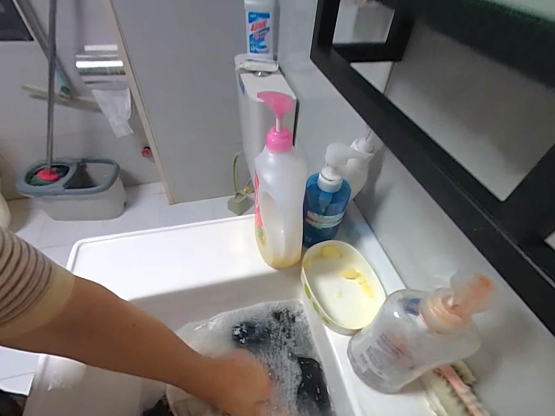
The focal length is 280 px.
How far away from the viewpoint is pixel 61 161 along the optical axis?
60.93 inches

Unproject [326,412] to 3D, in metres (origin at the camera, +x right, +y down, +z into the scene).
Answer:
(0.069, 0.291, 0.392)

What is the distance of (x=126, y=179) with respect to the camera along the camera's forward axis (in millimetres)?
1781

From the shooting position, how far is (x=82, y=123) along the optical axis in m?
1.453

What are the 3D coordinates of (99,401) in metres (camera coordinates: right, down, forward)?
(-0.239, 0.261, 0.371)

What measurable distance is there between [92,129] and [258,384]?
62.76 inches

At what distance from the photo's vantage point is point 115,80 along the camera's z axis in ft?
4.193

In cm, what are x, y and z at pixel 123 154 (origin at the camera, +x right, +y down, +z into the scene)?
(-90.0, -31.0, 161.2)

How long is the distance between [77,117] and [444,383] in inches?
70.46

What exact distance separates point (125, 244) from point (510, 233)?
1.704 feet

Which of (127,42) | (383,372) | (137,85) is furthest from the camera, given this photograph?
(137,85)

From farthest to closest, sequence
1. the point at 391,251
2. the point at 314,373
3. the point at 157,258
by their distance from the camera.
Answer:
the point at 157,258 → the point at 391,251 → the point at 314,373

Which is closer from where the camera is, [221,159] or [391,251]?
[391,251]

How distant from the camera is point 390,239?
1.490 ft

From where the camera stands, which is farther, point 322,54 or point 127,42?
point 127,42

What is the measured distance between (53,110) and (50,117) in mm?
59

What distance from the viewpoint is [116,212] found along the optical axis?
5.437 feet

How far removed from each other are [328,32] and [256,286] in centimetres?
36.1

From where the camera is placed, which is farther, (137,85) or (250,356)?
(137,85)

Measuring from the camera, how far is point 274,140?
1.174ft

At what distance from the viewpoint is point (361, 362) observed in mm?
343

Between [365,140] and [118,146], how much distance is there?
5.120 ft

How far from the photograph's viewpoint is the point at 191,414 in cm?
39.0
